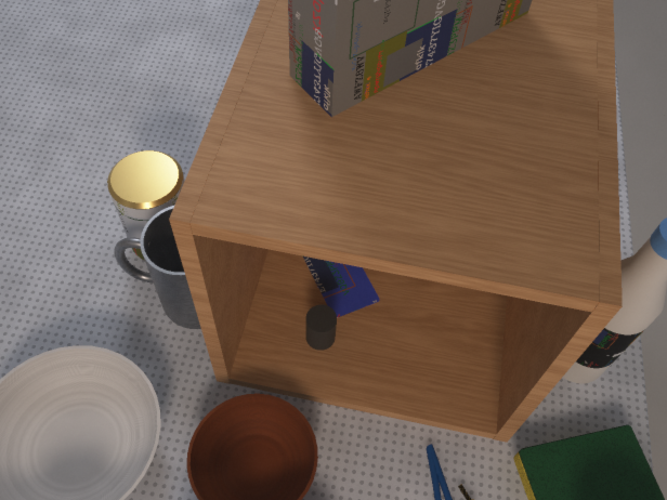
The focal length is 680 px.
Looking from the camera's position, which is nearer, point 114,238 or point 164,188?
point 164,188

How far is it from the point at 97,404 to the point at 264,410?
0.163 m

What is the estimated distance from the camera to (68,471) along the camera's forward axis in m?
0.619

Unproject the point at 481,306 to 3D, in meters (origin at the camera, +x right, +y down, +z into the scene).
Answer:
(0.157, 0.060, 0.715)

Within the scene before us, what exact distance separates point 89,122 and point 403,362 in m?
0.497

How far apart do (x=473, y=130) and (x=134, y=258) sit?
42.3cm

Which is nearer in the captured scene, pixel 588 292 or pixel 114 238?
pixel 588 292

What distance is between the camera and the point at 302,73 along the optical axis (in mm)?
493

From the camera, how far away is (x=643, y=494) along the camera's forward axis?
60.5 cm

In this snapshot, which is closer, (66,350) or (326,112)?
(326,112)

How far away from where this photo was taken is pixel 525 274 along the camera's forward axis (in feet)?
1.397

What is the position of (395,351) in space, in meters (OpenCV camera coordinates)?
(0.063, 0.103, 0.684)

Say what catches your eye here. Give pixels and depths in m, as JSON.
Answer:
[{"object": "cylinder", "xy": [321, 327], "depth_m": 0.650}, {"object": "sponge", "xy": [589, 474], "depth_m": 0.612}, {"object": "bowl", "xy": [252, 456], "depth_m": 0.632}]

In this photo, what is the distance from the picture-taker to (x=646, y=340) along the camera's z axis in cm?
169.1

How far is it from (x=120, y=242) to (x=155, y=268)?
6.0 centimetres

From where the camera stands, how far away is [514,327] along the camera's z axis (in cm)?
65.1

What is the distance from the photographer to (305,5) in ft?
1.445

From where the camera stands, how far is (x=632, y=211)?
6.262ft
